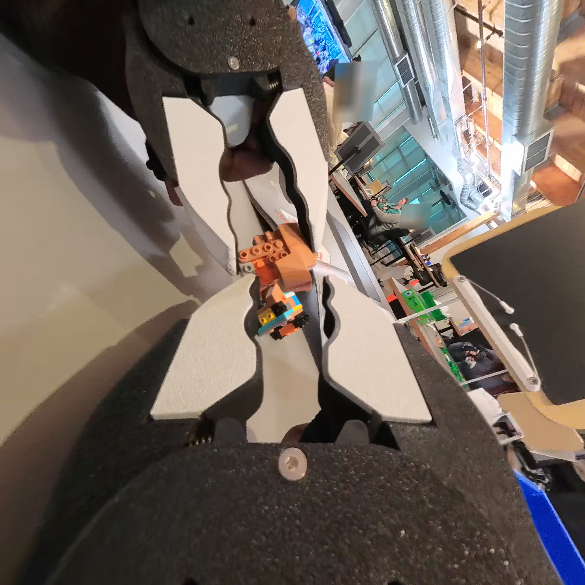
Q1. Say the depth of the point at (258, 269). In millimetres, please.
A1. 152 millimetres, roughly.

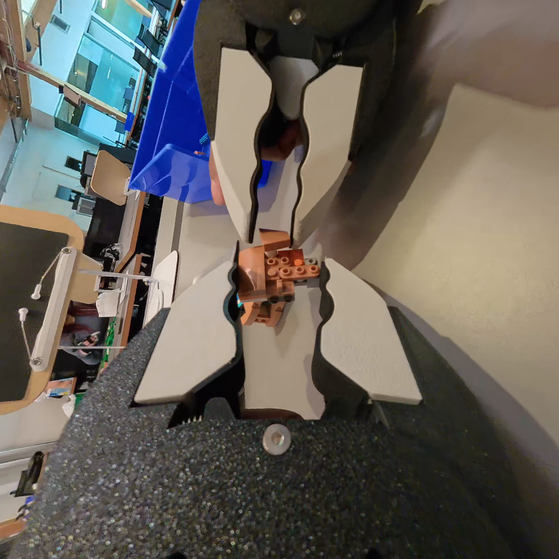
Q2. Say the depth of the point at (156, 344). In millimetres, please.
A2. 77 millimetres, roughly.

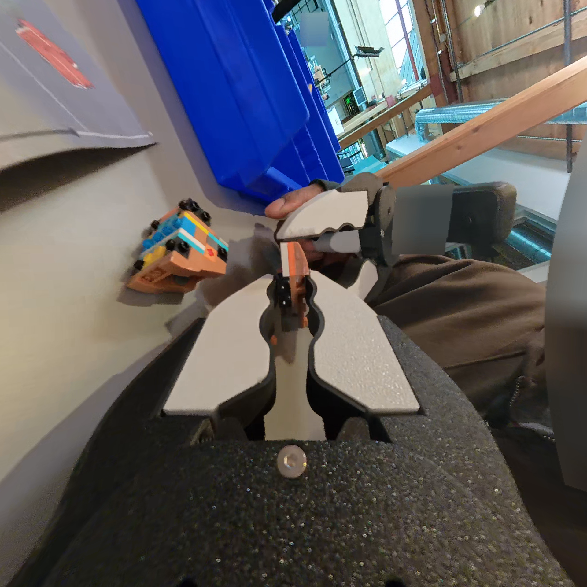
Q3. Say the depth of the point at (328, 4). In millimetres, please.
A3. 4737 millimetres, roughly.

